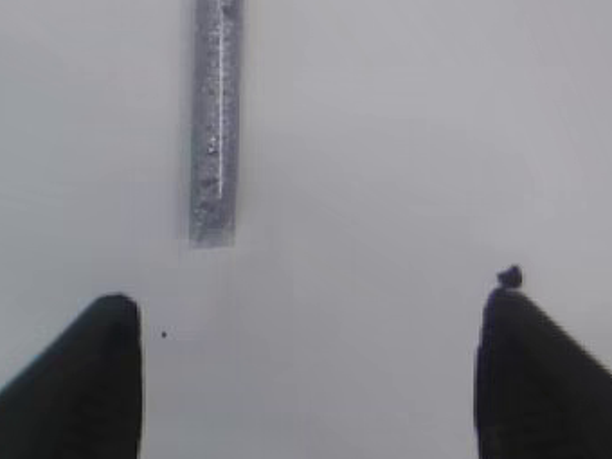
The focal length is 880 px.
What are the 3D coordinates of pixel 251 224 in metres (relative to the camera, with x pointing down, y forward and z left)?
(-0.002, 0.278, 0.017)

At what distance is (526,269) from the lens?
0.30 meters

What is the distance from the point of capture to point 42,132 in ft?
0.85

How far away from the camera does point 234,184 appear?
267 mm

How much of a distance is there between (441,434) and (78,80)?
6.47 inches

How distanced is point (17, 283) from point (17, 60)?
67 mm

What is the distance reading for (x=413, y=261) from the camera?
290 millimetres

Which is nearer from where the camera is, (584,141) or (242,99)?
(242,99)

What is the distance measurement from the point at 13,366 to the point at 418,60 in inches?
6.11

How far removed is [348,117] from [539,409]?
18.6 centimetres

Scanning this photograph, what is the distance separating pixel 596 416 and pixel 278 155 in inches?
7.58

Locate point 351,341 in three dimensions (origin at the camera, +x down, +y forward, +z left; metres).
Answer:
(0.035, 0.292, -0.015)

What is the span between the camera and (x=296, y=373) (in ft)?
0.95

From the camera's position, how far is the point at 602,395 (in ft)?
0.31

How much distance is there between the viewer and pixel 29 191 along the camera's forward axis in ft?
0.86

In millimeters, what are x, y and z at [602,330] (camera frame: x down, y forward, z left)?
(33, 307, -99)

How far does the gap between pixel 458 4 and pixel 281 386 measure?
0.13m

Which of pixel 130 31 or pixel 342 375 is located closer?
pixel 130 31

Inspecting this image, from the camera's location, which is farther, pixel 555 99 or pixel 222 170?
pixel 555 99

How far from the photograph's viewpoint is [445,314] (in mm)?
296

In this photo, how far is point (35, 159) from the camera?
0.26 meters
